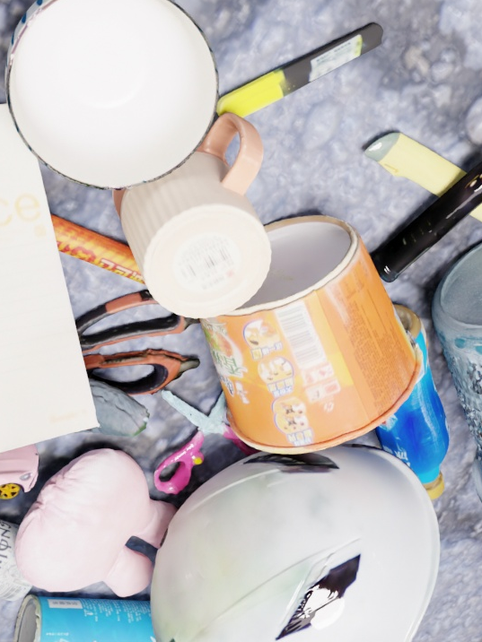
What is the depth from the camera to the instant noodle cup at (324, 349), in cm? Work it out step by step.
Edge pixels: (266, 226), (372, 430)
True size across the view ≈ 16.3 cm
Size in the image = √((372 - 266)² + (430 - 226)²) = 230 px
Focal length ≈ 820 px
Depth = focal length · true size / size in the image = 820 · 16.3 / 230 = 58.1 cm
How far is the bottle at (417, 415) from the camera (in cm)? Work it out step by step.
Edge pixels: (395, 304), (436, 498)
True size across the view ≈ 17.4 cm
Size in the image = √((436 - 395)² + (498 - 304)²) = 198 px
Depth = focal length · true size / size in the image = 820 · 17.4 / 198 = 72.1 cm
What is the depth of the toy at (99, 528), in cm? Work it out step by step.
Edge pixels: (21, 522), (170, 522)
True size across the view ≈ 12.2 cm
Size in the image = 170 - 21 = 149 px
Depth = focal length · true size / size in the image = 820 · 12.2 / 149 = 67.1 cm
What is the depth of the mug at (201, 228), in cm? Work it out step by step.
Edge pixels: (224, 113), (224, 314)
True size across the view ≈ 12.7 cm
Size in the image = 314 - 113 = 201 px
Depth = focal length · true size / size in the image = 820 · 12.7 / 201 = 51.8 cm
